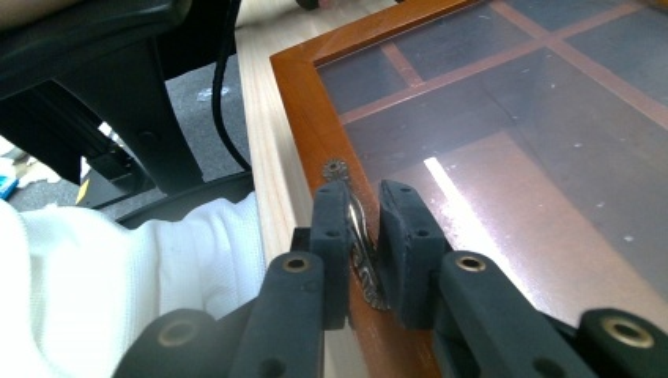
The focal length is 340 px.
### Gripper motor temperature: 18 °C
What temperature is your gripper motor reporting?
18 °C

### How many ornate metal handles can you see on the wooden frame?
One

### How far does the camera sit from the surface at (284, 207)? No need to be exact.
0.22 metres

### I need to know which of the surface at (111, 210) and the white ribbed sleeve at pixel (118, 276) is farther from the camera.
the surface at (111, 210)

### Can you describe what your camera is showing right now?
Two dark gripper fingers are positioned around an ornate metal handle on an orange-brown wooden frame with clear panels. The frame rests on a light wooden surface, and white textured fabric is visible at the lower left. Behind it are a dark chair-like structure, a black cable and a grey floor.

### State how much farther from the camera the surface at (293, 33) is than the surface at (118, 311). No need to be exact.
0.10 metres

